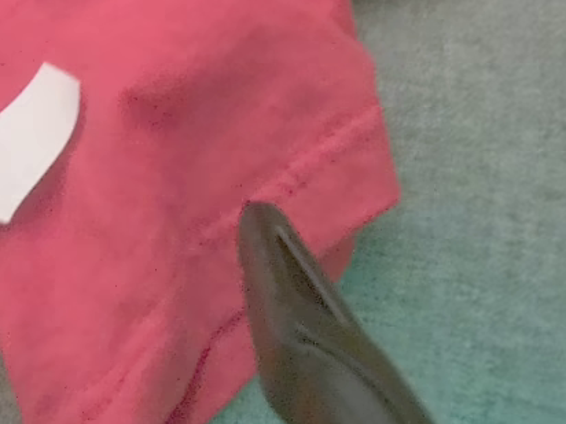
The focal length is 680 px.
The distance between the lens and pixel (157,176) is thirteen centimetres.
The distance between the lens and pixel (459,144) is fifteen centimetres.
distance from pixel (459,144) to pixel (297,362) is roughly eight centimetres
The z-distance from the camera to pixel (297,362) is nine centimetres.
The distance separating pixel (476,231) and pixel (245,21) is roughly six centimetres.
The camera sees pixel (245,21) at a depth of thirteen centimetres.
